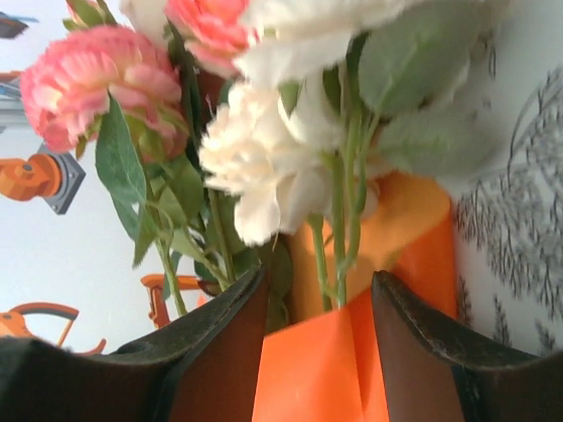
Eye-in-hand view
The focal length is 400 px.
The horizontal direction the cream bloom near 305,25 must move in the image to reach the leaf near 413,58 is right.
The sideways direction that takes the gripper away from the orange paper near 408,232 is left.
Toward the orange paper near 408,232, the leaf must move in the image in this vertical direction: down.
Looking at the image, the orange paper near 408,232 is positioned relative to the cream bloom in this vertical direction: down.
